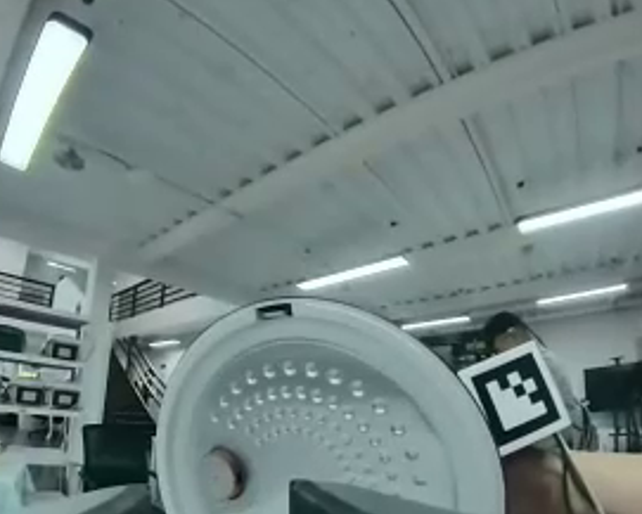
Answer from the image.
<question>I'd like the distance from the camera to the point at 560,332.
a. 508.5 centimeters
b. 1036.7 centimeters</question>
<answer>a.</answer>
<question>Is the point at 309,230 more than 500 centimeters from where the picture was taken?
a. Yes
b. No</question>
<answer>b.</answer>
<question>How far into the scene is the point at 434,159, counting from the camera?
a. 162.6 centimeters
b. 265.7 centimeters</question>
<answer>b.</answer>
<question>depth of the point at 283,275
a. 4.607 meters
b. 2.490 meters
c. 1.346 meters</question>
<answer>a.</answer>
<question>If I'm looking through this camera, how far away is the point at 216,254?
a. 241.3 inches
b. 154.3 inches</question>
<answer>b.</answer>
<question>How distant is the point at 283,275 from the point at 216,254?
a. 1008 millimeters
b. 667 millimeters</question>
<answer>a.</answer>
